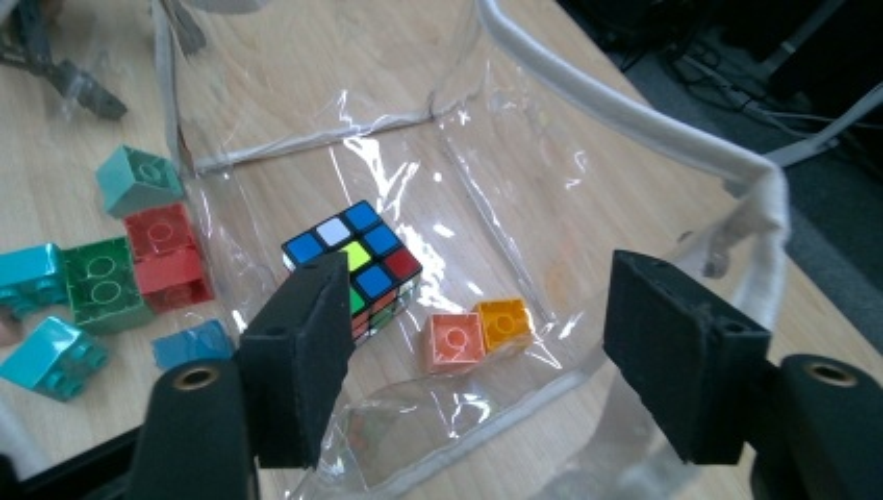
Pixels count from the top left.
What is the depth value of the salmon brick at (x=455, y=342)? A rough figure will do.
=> About 27 cm
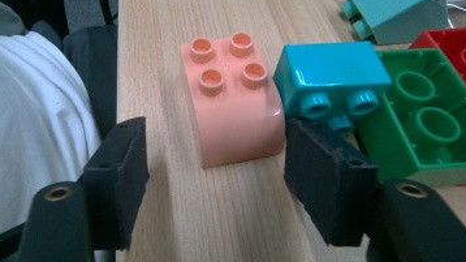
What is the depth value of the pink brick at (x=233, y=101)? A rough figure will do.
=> About 10 cm
